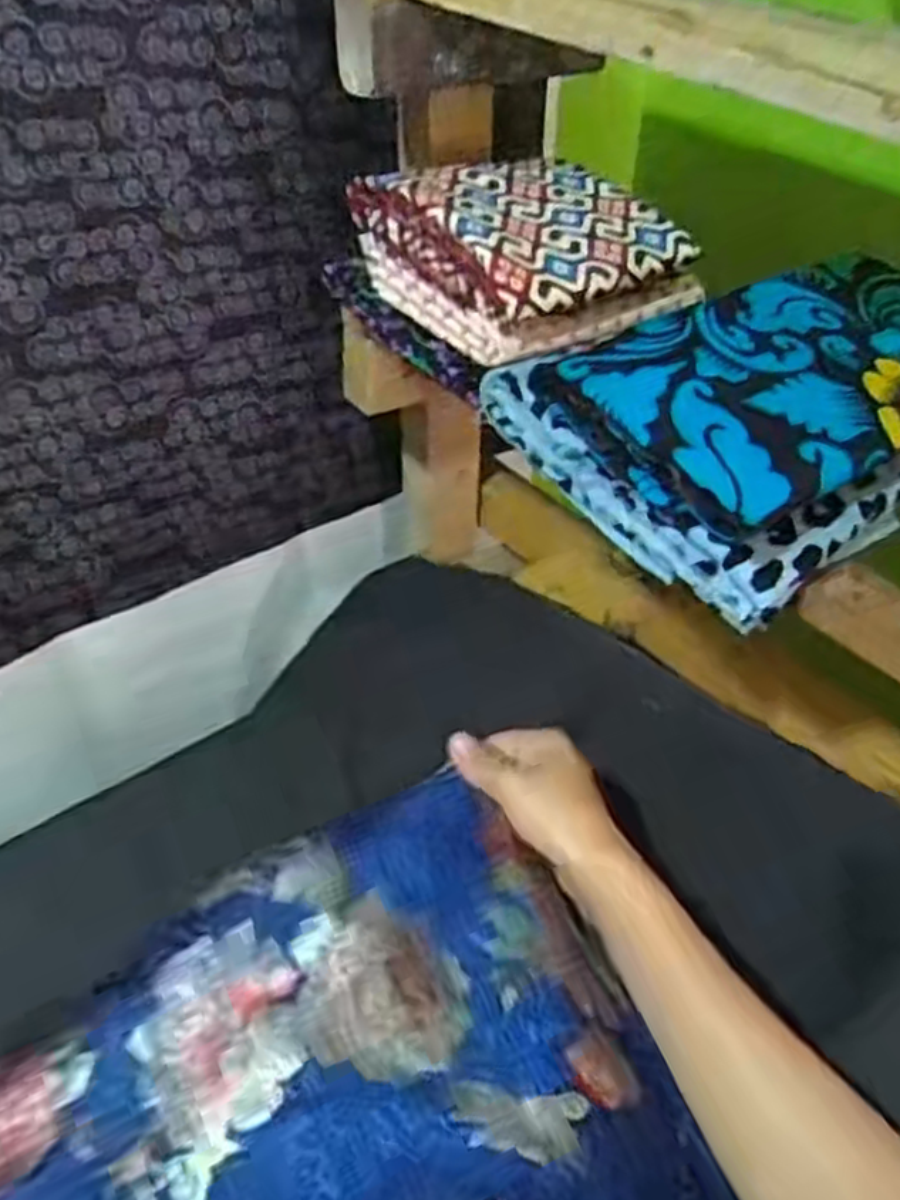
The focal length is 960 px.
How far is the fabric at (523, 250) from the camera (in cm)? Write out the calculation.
Edges: (369, 279), (691, 236)
Actual size ≈ 20.9 cm
Size in the image = √((691 − 369)² + (279 − 236)²) = 325 px
Depth = focal length × actual size / size in the image = 960 × 20.9 / 325 = 61.7 cm
